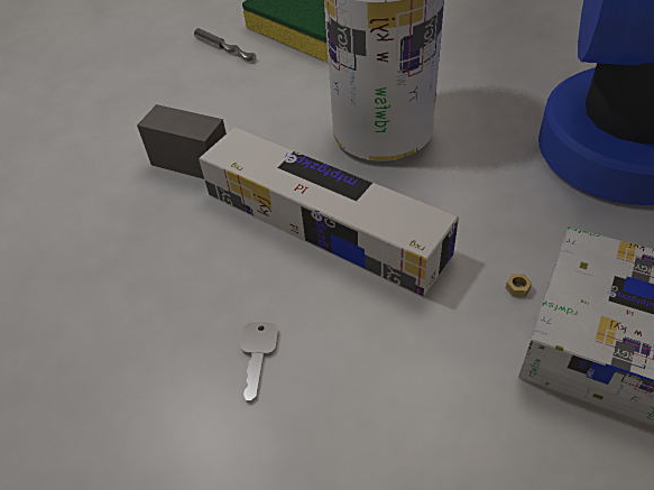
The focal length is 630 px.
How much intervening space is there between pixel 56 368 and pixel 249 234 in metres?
0.15

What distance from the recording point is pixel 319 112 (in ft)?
1.74

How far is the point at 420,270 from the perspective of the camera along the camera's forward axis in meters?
0.38

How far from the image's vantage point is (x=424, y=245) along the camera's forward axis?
376 millimetres

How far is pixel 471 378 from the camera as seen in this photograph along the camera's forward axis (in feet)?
1.18

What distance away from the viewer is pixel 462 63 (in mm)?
561

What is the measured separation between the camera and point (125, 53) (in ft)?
2.01

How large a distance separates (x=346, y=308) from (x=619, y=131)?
21.7 cm

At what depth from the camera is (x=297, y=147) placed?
0.50m

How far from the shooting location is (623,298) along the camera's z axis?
34.0 centimetres

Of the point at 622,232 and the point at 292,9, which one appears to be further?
the point at 292,9

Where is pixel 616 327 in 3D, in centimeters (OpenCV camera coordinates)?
(14.8, 4.3, 32.9)

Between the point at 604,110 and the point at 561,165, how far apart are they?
1.74 inches

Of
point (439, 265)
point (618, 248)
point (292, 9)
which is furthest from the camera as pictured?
point (292, 9)

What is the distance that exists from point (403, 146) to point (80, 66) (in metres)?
0.34

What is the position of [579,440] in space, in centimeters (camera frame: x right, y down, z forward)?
(13.1, 10.1, 33.2)
